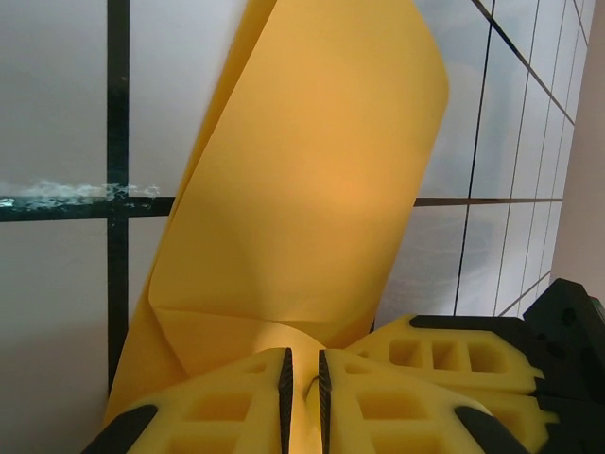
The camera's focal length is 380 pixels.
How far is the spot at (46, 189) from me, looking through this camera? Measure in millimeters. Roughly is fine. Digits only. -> 61
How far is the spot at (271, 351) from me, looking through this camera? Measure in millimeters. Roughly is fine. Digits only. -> 86
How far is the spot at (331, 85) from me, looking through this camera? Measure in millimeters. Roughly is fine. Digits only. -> 109
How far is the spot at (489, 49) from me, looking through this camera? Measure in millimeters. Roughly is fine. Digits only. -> 208
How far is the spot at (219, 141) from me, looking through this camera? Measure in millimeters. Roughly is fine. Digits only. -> 85
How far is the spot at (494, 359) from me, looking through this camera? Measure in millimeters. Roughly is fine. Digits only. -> 116
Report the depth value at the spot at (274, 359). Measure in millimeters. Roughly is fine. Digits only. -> 82
